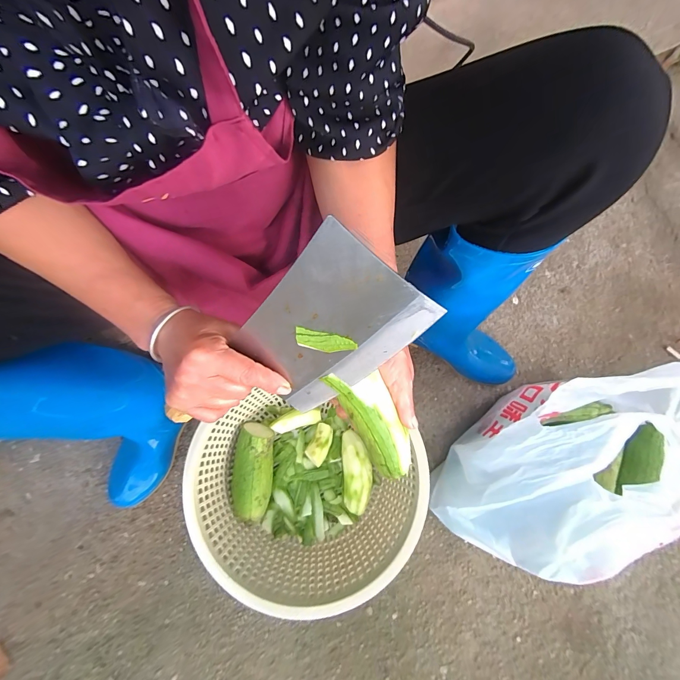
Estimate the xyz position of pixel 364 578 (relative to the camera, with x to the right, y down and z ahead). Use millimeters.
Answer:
(32, 310, 434)

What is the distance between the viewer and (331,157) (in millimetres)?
286

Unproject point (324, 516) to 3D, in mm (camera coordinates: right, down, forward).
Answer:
(-24, 282, 534)

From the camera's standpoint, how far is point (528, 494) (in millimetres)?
384

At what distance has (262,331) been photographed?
0.262 meters

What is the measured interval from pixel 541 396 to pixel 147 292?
19.97 inches

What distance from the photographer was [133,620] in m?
0.512

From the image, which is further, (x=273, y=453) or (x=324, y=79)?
(x=273, y=453)

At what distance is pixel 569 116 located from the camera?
0.767 feet

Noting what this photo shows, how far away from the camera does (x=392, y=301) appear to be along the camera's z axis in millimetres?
227

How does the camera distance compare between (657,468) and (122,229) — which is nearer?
(122,229)

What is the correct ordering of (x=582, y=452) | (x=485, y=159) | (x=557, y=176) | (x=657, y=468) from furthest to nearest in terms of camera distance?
(x=657, y=468)
(x=582, y=452)
(x=485, y=159)
(x=557, y=176)

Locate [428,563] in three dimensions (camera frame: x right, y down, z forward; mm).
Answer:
(143, 363, 541)

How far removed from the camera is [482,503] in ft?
1.430

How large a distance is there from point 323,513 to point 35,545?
46.4 cm

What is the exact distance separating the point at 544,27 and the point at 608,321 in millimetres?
605

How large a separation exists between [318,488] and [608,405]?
0.467 meters

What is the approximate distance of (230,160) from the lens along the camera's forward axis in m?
0.220

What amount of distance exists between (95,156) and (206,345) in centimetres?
13.5

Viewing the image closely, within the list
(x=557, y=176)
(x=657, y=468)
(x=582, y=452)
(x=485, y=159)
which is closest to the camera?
(x=557, y=176)

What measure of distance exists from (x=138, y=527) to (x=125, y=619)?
12.6 centimetres

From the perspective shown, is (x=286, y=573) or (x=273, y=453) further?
(x=273, y=453)

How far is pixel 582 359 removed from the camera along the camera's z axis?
626 millimetres
